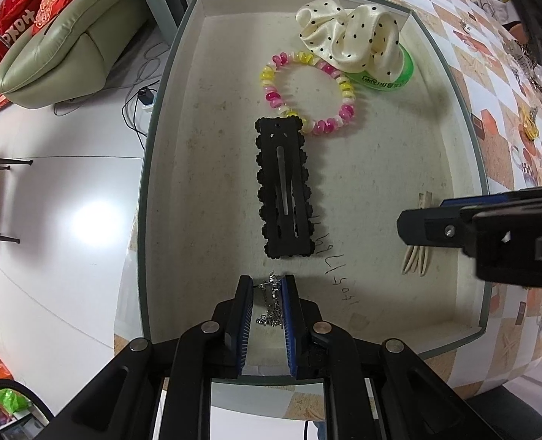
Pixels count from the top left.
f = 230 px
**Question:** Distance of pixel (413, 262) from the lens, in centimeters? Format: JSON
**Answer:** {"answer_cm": 13}

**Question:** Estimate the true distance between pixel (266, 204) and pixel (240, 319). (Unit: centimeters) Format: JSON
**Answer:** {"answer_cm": 7}

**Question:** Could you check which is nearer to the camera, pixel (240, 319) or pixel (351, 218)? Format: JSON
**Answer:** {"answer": "pixel (240, 319)"}

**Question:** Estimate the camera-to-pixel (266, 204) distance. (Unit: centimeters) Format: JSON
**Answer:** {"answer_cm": 13}

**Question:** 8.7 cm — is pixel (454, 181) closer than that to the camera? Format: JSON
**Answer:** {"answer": false}

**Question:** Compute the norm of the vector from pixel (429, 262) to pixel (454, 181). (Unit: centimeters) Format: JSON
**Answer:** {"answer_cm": 7}

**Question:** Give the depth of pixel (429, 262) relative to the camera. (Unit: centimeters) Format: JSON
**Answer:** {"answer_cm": 13}

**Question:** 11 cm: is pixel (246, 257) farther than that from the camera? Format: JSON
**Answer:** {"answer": true}

